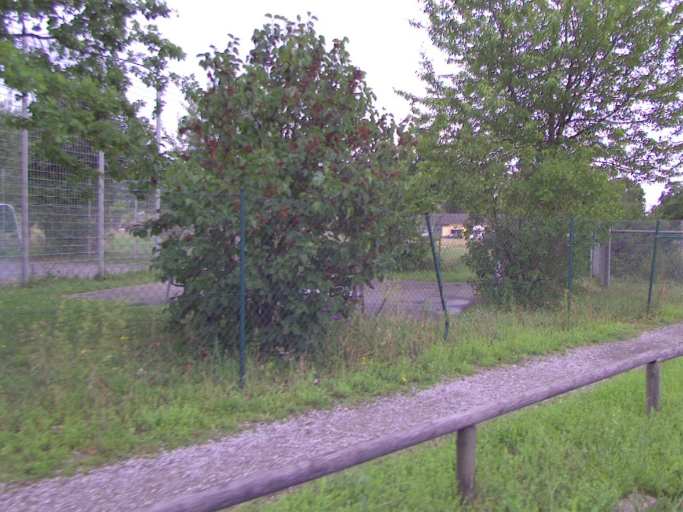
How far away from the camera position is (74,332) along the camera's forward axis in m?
7.85

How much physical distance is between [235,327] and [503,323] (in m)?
4.89

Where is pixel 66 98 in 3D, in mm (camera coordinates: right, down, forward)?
(-3738, -2062, 7775)

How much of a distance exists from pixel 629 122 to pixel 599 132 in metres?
0.73

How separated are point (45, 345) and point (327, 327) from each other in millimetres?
3434

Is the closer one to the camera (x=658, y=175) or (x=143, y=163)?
(x=143, y=163)

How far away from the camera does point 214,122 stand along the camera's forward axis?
6.55m

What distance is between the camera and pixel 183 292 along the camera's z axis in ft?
22.3

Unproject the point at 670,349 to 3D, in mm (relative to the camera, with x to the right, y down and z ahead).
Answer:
(4592, 1247, 8045)

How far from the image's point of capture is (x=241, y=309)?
6358 millimetres

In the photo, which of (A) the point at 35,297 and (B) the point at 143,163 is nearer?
(B) the point at 143,163

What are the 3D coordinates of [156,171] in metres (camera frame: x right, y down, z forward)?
(-2.11, -0.93, 6.55)

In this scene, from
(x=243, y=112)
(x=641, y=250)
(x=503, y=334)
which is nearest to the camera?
(x=243, y=112)

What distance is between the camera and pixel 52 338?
24.4ft

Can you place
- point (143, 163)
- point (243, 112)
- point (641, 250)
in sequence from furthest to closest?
point (641, 250)
point (243, 112)
point (143, 163)

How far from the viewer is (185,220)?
19.1ft

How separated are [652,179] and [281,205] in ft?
42.0

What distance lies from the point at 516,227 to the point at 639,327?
322 cm

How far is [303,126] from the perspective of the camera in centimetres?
689

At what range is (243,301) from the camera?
6195 millimetres

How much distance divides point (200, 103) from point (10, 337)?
3.83 metres

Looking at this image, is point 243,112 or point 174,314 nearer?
point 174,314

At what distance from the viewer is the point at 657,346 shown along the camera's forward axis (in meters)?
8.21
